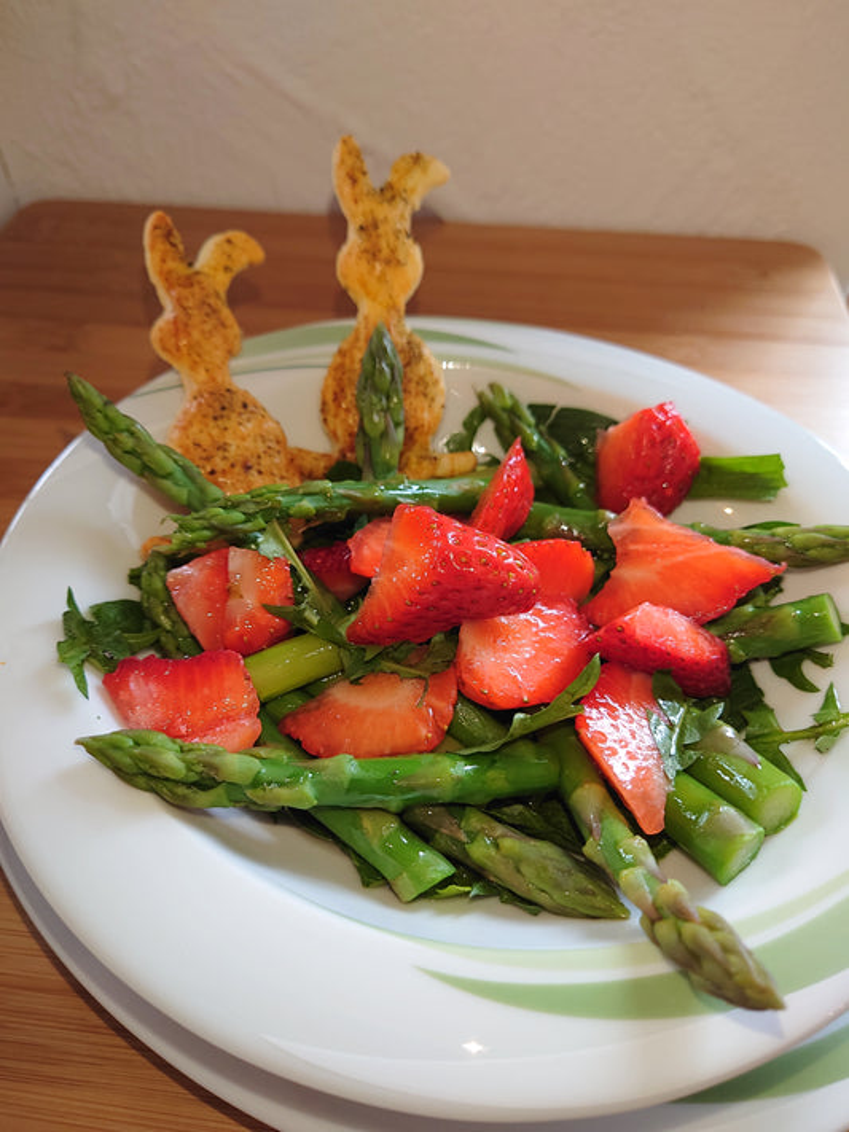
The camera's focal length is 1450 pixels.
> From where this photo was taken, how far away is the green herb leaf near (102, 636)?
about 335 millimeters
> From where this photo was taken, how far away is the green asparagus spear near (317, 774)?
about 306 millimeters
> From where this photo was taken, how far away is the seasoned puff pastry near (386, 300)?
about 401 millimeters
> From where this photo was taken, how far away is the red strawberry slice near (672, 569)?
about 340 millimeters
